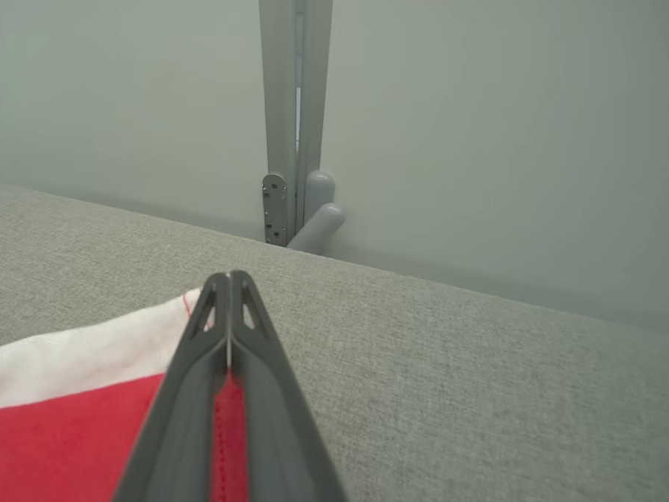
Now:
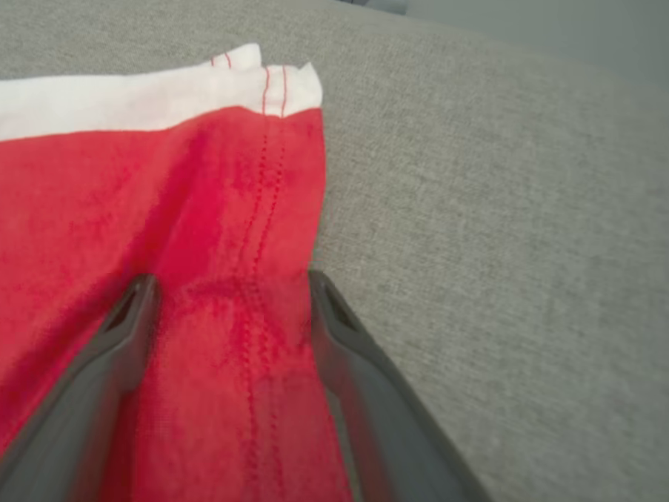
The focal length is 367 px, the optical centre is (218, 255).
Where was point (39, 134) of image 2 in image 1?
[38, 365]
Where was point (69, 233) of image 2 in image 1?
[50, 455]
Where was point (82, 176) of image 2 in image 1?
[66, 402]
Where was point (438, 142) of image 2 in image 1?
[336, 367]
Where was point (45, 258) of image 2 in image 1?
[28, 477]
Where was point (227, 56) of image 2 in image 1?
[183, 297]
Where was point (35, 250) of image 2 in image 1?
[21, 470]
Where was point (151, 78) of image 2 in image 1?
[126, 317]
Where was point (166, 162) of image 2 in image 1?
[129, 392]
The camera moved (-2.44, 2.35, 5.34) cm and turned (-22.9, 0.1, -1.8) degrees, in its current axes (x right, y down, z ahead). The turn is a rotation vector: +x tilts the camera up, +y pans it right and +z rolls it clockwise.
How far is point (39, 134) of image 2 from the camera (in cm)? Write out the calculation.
Same point in image 1: (38, 365)
Lens distortion: small
With the camera's turn undone = (38, 365) rotated by (22.9, -0.1, 1.8) degrees = (42, 210)
Shift in y = 210 - 134 = 76 px
Pixels from centre = 210 - 255 = -45 px
Depth = (focal length × move down - pixels from centre × move ahead) / shift = (367 × 2.35 - (-45) × 5.34) / 76 = (862.45 - (-240.3)) / 76 = 1102.75 / 76 = 14.5 cm
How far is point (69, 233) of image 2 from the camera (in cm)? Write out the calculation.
Same point in image 1: (50, 455)
Lens distortion: small
With the camera's turn undone = (50, 455) rotated by (22.9, -0.1, 1.8) degrees = (65, 287)
Shift in y = 287 - 233 = 54 px
Pixels from centre = 287 - 255 = 32 px
Depth = (focal length × move down - pixels from centre × move ahead) / shift = (367 × 2.35 - 32 × 5.34) / 54 = (862.45 - 170.88) / 54 = 691.57 / 54 = 12.8 cm
